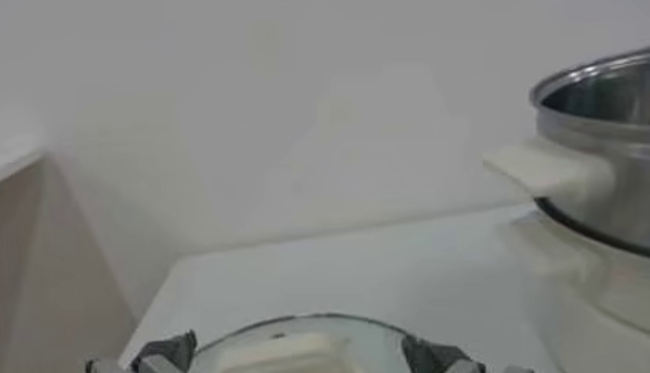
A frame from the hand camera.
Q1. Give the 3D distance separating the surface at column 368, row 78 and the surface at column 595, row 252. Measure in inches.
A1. 17.1 in

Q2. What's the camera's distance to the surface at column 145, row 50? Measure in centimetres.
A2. 69.9 cm

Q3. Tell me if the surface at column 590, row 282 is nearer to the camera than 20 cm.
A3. no

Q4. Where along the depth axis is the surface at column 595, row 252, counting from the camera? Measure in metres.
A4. 0.330 m

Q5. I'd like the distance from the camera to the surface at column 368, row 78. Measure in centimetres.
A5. 71.1 cm

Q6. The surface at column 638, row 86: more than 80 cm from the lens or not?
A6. no

